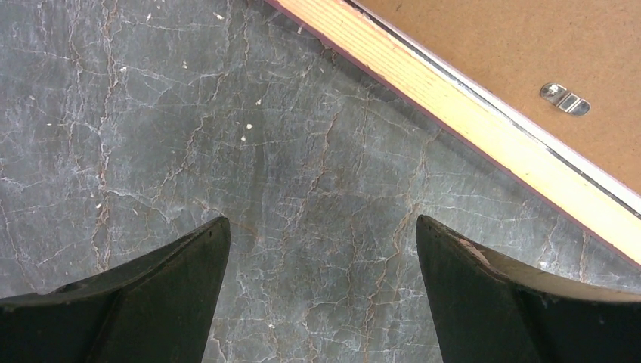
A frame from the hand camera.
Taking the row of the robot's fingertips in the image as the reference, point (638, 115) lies above it.
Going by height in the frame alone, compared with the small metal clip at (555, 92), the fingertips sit lower.
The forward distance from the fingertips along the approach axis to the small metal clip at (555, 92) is 6 cm.
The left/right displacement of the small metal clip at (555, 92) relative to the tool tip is 12 cm right.
